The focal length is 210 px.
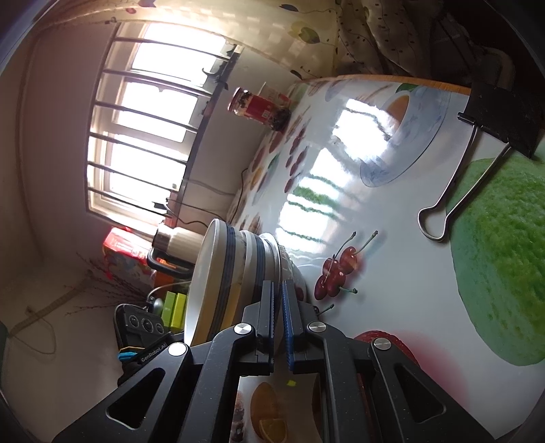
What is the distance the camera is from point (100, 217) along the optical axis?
32.24 inches

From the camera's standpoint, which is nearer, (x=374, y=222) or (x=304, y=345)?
(x=304, y=345)

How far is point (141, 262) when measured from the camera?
0.812m

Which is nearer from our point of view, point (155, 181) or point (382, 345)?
point (382, 345)

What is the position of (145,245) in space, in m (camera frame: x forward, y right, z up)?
(0.877, -0.611, -0.067)

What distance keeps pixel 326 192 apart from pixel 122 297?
1.359 m

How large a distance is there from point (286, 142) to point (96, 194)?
1.072 meters

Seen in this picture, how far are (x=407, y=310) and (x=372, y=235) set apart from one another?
0.176 ft

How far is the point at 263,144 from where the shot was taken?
0.600 metres

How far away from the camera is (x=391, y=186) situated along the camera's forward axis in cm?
11.3

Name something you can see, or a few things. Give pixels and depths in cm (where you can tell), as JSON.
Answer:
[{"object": "bottom dish", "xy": [274, 259], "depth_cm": 14.6}, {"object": "black binder clip", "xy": [477, 153]}]

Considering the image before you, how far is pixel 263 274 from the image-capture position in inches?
5.30

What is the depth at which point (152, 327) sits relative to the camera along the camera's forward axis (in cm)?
23.8

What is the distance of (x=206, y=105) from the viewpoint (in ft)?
2.057

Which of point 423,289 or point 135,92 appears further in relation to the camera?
point 135,92

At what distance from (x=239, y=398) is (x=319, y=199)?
25.9cm

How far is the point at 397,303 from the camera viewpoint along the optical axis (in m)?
0.086

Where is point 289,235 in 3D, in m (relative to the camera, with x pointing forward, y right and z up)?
(0.235, 0.019, -0.005)
